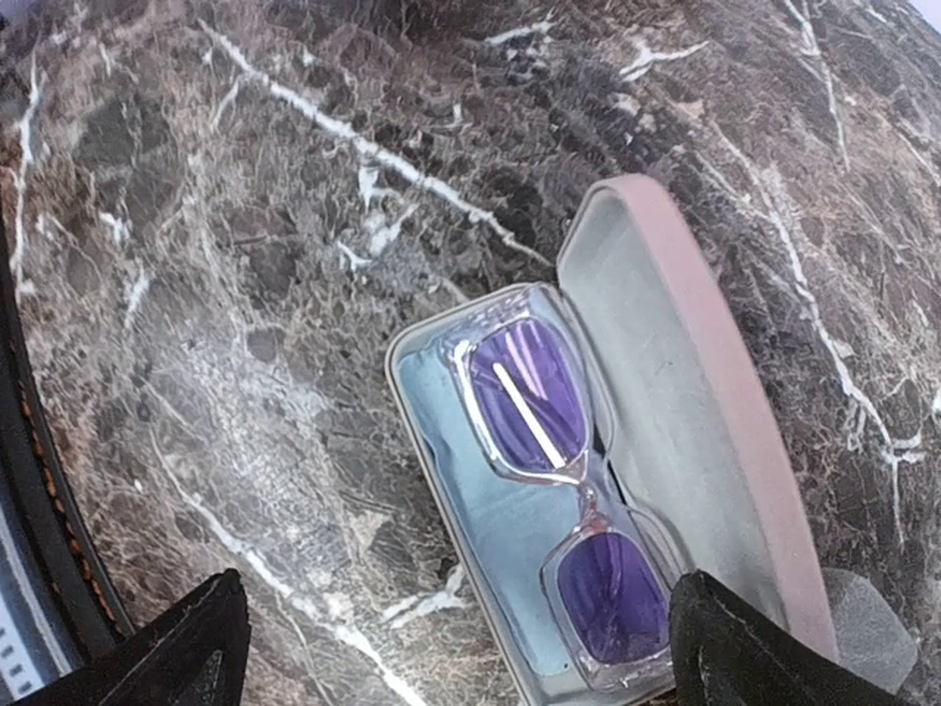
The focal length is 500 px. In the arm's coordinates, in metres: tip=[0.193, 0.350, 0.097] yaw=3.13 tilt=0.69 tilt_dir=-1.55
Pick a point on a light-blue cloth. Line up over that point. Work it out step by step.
Light-blue cloth: pixel (515, 522)
Spot straight below the gripper: (465, 556)
Gap right in the image ~ 0.018 m
Gap up in the image ~ 0.011 m
Image right, in the arm's axes = (cos(yaw), sin(yaw)) = (cos(3.13), sin(3.13)) = (-1.000, 0.012)
Image up, in the arm's axes = (-sin(yaw), cos(yaw)) = (-0.012, -1.000)
Move = gap right * image right + gap up * image up = 0.018 * (-1.000, 0.012) + 0.011 * (-0.012, -1.000) = (-0.018, -0.011) m
Goal = tip + move = (0.193, 0.350) + (-0.018, -0.011) = (0.175, 0.339) m
Distance to move = sqrt((-0.018)**2 + (-0.011)**2) = 0.021 m
Lined up before moving (within 0.02 m)? 0.021 >= 0.02, so no
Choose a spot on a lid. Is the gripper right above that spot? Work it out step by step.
Lid: pixel (697, 449)
Spot straight below the gripper: (465, 556)
Gap right in the image ~ 0.073 m
Gap up in the image ~ 0.034 m
Image right, in the arm's axes = (cos(yaw), sin(yaw)) = (cos(3.13), sin(3.13)) = (-1.000, 0.012)
Image up, in the arm's axes = (-sin(yaw), cos(yaw)) = (-0.012, -1.000)
Move = gap right * image right + gap up * image up = 0.073 * (-1.000, 0.012) + 0.034 * (-0.012, -1.000) = (-0.073, -0.033) m
Goal = tip + move = (0.193, 0.350) + (-0.073, -0.033) = (0.120, 0.317) m
Distance to move = sqrt((-0.073)**2 + (-0.033)**2) = 0.080 m
Lined up (within 0.02 m)? 0.080 >= 0.02, so no
